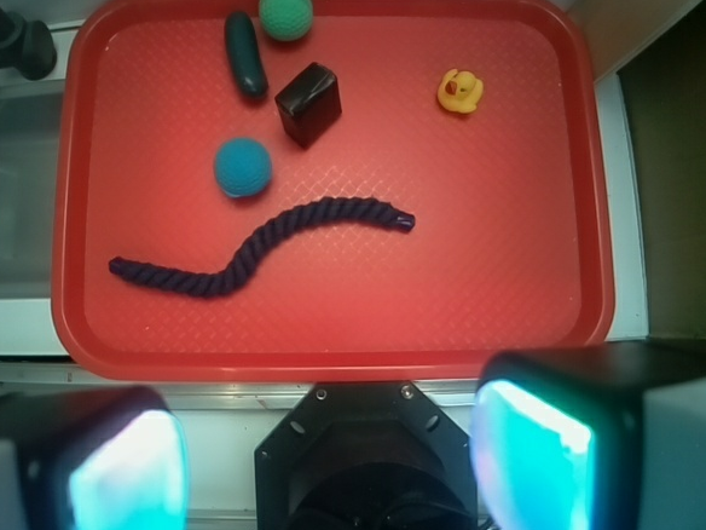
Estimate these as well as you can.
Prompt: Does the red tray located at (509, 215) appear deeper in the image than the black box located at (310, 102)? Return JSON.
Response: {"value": true}

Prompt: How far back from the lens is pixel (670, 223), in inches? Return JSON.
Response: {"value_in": 11.5}

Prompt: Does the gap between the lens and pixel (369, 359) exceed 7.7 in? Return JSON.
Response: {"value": true}

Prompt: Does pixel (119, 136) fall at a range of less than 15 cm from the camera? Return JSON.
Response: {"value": false}

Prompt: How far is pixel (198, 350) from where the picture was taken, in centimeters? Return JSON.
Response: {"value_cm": 28.1}

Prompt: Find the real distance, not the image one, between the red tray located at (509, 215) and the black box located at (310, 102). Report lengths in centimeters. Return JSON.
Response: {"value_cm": 16.9}

